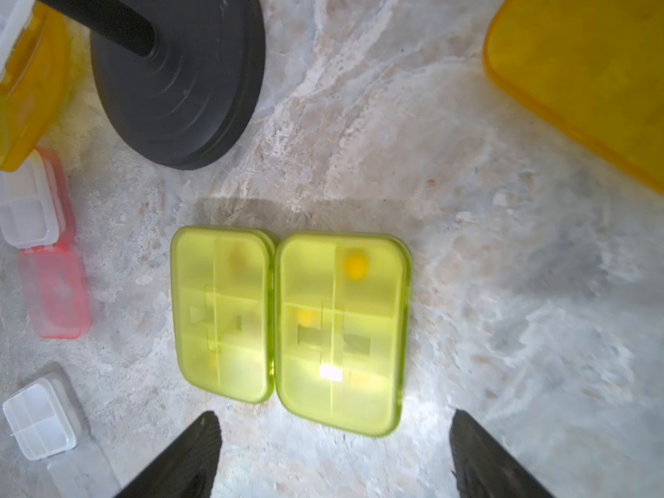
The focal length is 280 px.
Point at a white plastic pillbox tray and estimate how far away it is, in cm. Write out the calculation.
Position in the image: (41, 415)
Edge pixels: (26, 387), (60, 452)
Size in pixels = sqrt((60 - 26)^2 + (452 - 387)^2) = 73 px
True size: about 6.6 cm
Distance from the camera = focal length * true size / size in pixels = 280 * 6.6 / 73 = 25.3 cm
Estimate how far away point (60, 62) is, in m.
0.186
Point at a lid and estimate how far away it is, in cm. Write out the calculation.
Position in the image: (343, 277)
Edge pixels: (338, 427), (344, 234)
Size in pixels = sqrt((344 - 338)^2 + (427 - 234)^2) = 193 px
True size: about 9.7 cm
Distance from the camera = focal length * true size / size in pixels = 280 * 9.7 / 193 = 14.1 cm
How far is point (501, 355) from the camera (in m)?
0.138
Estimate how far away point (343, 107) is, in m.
0.144
